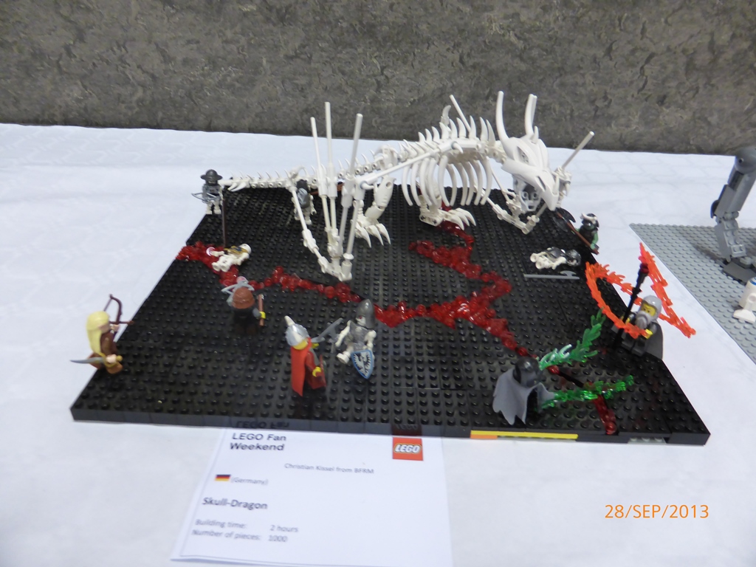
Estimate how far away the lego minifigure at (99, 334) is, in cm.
33.5
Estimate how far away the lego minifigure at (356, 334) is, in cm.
34.5
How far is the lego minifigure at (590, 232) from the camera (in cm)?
48.8
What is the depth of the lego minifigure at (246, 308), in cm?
37.9
